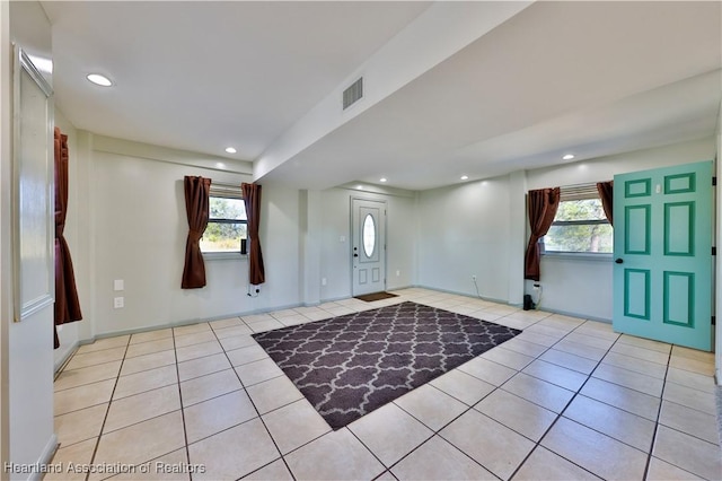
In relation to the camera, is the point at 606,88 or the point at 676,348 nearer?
the point at 606,88

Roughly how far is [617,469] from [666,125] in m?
3.35

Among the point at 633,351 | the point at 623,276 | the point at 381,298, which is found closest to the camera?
the point at 633,351

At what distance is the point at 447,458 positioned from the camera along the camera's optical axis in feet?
5.09

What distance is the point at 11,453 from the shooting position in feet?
3.91

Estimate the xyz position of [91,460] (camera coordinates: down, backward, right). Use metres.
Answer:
(1.26, -1.54, -1.55)

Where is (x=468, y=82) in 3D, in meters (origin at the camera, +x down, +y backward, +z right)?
(-0.93, -1.58, 0.64)

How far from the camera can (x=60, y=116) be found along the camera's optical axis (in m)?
2.71

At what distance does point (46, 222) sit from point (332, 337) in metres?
2.73

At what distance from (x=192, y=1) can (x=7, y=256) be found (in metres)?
1.51

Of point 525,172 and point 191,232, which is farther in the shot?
point 525,172

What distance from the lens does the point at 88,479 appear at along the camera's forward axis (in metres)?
1.42

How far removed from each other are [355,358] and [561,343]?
8.09 ft

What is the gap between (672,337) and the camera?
3.15 m

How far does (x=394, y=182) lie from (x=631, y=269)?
3.94 m

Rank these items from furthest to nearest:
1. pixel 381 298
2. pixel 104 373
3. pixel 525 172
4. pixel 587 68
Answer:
pixel 381 298 → pixel 525 172 → pixel 104 373 → pixel 587 68

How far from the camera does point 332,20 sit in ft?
5.06

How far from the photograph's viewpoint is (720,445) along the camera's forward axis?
1.63 meters

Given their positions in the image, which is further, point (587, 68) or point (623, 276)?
point (623, 276)

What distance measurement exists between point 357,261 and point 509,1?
489 cm

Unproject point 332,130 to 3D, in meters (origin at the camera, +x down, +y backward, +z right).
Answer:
(-0.93, -2.27, -0.24)

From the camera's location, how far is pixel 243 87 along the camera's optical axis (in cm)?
222

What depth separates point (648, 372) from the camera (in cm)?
252
